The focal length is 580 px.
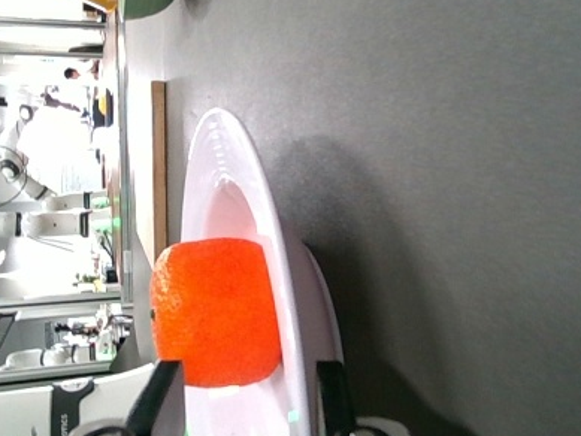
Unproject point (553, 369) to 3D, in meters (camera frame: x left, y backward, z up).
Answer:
(-0.050, -0.113, -0.029)

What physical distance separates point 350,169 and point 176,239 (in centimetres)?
45.5

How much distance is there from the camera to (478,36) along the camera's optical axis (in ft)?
0.427

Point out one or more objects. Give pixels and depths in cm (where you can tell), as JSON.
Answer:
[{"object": "plate", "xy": [239, 173]}, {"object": "orange", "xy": [215, 312], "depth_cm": 21.6}]

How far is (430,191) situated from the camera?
151 millimetres

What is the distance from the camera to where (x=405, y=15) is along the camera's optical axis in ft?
0.521

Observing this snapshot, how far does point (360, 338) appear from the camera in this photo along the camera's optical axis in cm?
19.3

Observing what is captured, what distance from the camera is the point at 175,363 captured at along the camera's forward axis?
16.1 centimetres

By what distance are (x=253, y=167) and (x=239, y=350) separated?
0.078m

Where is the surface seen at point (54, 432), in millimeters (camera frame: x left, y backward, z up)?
(310, -756, -282)

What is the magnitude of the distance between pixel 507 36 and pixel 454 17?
0.068ft

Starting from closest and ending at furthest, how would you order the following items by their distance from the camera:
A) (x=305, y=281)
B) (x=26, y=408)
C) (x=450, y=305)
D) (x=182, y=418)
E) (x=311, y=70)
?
(x=450, y=305) → (x=182, y=418) → (x=305, y=281) → (x=311, y=70) → (x=26, y=408)

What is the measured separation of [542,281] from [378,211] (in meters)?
0.069

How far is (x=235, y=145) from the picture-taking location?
0.198 m

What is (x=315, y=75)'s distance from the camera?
22.3 centimetres

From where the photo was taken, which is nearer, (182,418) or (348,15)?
(182,418)

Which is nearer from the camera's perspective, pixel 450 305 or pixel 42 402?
pixel 450 305

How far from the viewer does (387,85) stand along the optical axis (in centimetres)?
17.0
